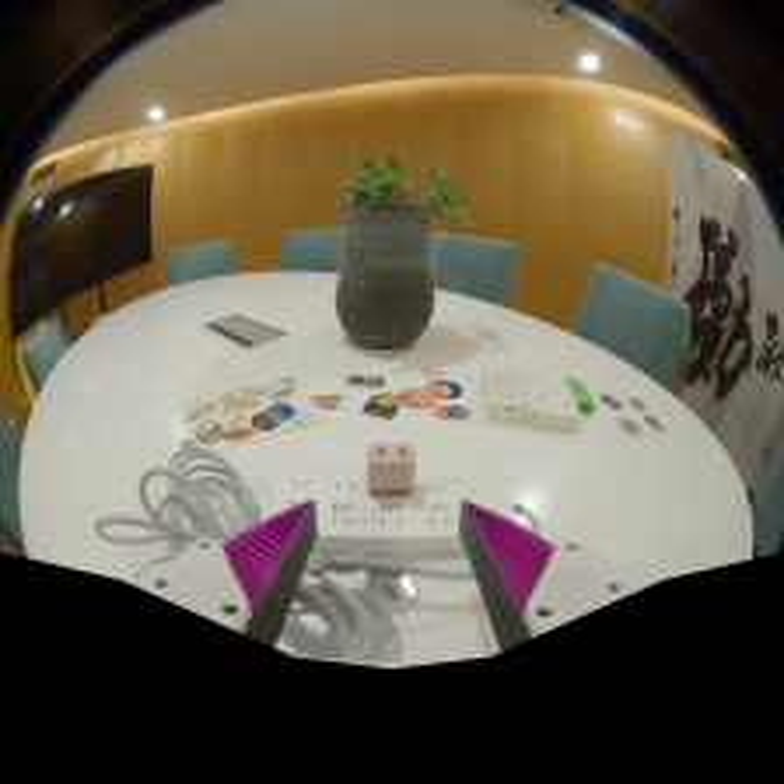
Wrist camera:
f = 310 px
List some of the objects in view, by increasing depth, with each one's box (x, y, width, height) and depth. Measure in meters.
1. green plant: [340, 158, 136, 70], 0.424 m
2. colorful sticker: [364, 392, 35, 28], 0.444 m
3. green plastic object: [564, 378, 31, 35], 0.452 m
4. colorful sticker: [399, 388, 39, 22], 0.465 m
5. colorful sticker: [427, 382, 35, 17], 0.485 m
6. dark ceramic vase: [336, 206, 98, 144], 0.513 m
7. teal chair: [427, 231, 91, 77], 1.369 m
8. teal chair: [168, 238, 66, 49], 1.445 m
9. teal chair: [280, 228, 66, 45], 1.549 m

